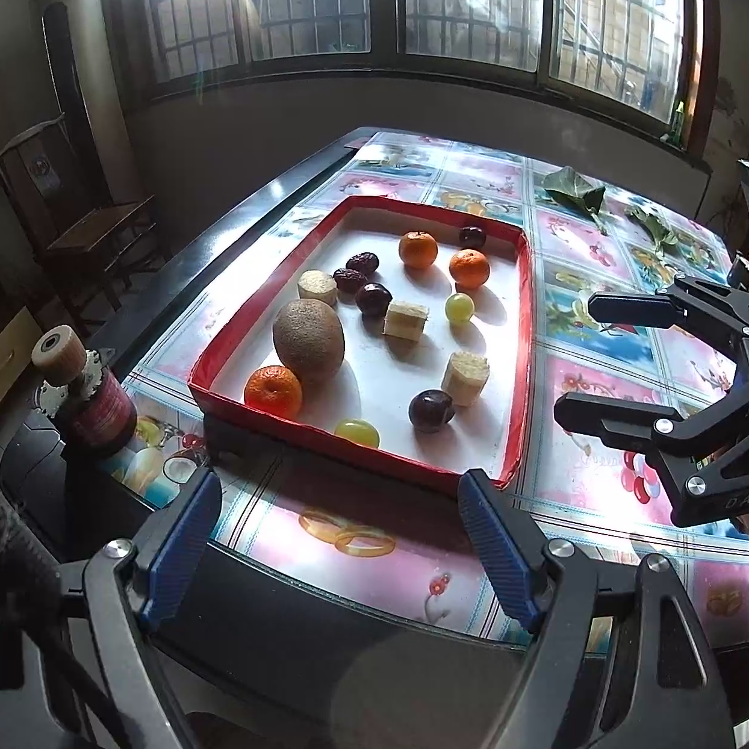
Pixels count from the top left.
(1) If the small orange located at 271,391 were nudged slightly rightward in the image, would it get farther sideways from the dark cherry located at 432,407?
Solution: no
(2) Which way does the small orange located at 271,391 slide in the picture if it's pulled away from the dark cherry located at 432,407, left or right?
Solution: left
